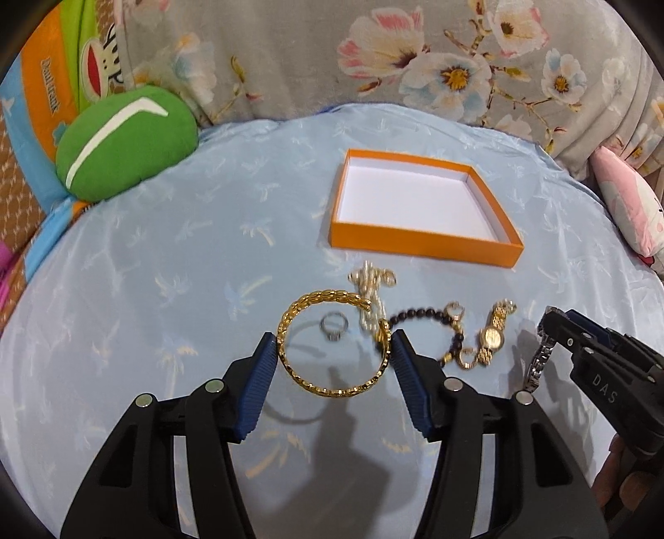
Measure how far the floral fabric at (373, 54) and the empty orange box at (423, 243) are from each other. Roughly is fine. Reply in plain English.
From the floral fabric at (373, 54) to the empty orange box at (423, 243) it is 44 centimetres.
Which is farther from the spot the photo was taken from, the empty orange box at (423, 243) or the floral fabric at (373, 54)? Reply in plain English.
For the empty orange box at (423, 243) versus the floral fabric at (373, 54), the deeper object is the floral fabric.
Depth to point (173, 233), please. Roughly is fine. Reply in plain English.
The distance from the camera to point (173, 233) is 27 centimetres.
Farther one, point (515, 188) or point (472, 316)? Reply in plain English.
Of the two, point (515, 188) and point (472, 316), the farther is point (515, 188).
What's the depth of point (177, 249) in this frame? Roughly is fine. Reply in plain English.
In this image, the depth of point (177, 249) is roughly 25 centimetres.
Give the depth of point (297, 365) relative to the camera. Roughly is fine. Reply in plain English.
The estimated depth of point (297, 365) from the camera is 17 centimetres.
